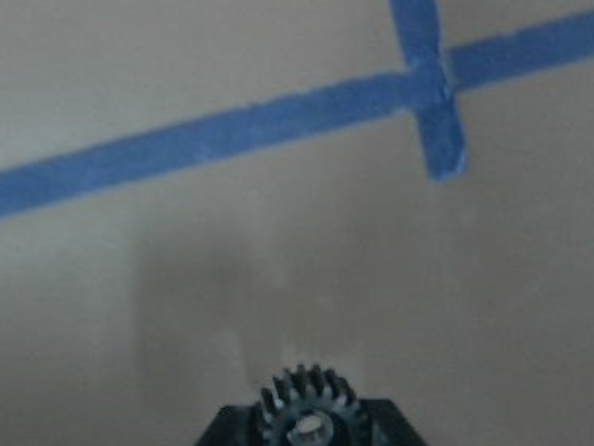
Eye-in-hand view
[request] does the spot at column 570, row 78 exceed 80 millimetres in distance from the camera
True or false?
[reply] true
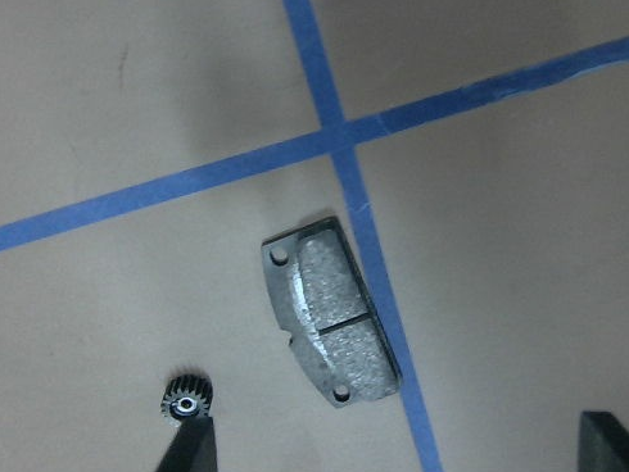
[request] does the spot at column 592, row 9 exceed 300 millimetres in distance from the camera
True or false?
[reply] false
